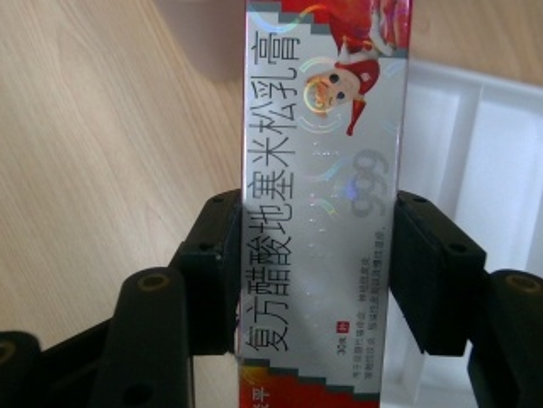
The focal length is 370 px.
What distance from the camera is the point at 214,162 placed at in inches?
9.79

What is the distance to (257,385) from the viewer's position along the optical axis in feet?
0.323

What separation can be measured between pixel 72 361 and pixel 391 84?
8.8 cm

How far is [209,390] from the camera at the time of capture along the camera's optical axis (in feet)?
0.848

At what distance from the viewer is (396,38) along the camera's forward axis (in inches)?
3.41

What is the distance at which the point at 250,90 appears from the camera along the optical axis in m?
0.091

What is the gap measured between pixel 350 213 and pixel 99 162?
0.671ft

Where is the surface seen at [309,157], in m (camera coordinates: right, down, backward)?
(0.010, -0.012, -0.092)

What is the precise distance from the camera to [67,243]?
0.808 ft

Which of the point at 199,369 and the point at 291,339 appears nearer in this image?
the point at 291,339

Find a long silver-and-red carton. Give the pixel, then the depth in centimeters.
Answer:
[323, 170], 9.2 centimeters

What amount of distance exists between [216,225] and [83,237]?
19.8cm

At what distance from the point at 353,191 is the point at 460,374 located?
0.802ft

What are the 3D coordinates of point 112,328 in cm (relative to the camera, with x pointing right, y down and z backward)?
(-2.5, 2.0, -5.9)

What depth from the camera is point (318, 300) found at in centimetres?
9.5

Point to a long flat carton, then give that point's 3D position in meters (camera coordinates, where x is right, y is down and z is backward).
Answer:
[324, 196], at (0.013, -0.002, -0.092)

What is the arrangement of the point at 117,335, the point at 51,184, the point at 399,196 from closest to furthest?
the point at 117,335 → the point at 399,196 → the point at 51,184

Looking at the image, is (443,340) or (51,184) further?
(51,184)

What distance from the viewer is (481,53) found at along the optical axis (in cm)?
25.2
